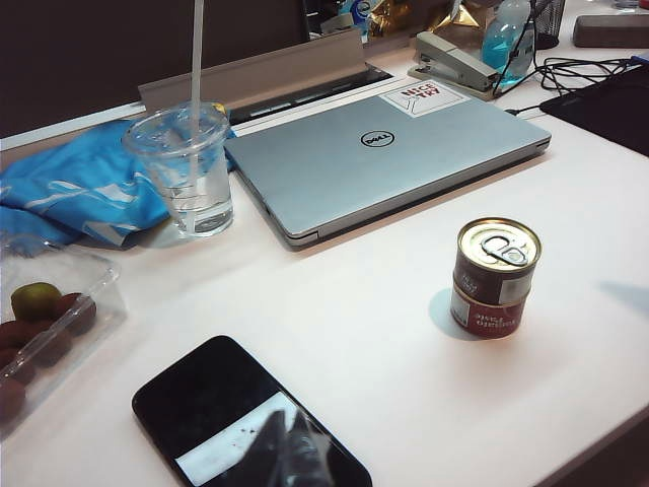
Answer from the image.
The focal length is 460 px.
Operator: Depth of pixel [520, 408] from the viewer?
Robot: 11.9 inches
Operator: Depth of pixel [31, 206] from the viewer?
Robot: 18.7 inches
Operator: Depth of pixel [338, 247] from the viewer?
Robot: 17.4 inches
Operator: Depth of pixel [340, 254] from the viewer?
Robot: 17.1 inches
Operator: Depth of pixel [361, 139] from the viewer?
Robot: 21.8 inches
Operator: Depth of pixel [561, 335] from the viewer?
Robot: 13.4 inches
